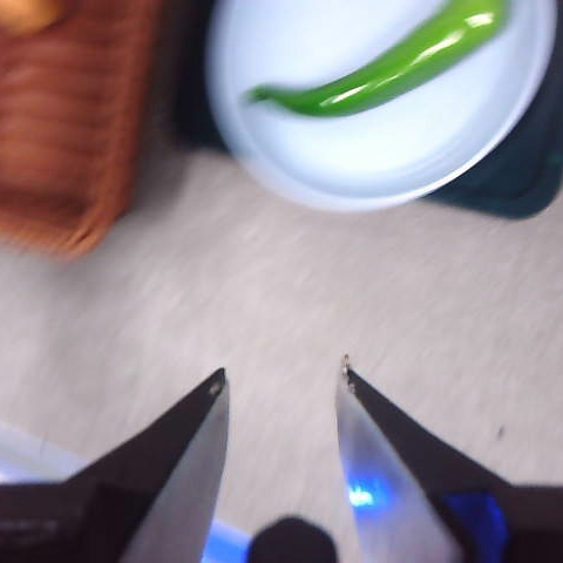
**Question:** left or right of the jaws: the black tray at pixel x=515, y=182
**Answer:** Right.

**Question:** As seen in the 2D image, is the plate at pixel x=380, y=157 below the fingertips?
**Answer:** No.

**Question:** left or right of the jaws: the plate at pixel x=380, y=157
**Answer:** Right.

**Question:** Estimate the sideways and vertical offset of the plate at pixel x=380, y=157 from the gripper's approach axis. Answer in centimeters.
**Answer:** 6.2 cm to the right, then 2.3 cm up.

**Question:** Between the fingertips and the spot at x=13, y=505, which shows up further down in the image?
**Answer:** The spot at x=13, y=505.

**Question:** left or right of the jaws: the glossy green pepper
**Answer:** Right.

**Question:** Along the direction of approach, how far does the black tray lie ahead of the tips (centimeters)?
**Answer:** 19.4 cm.

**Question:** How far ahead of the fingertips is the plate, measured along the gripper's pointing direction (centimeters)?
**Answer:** 22.5 cm.

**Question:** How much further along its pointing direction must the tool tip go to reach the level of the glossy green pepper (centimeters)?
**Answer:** 20.3 cm.

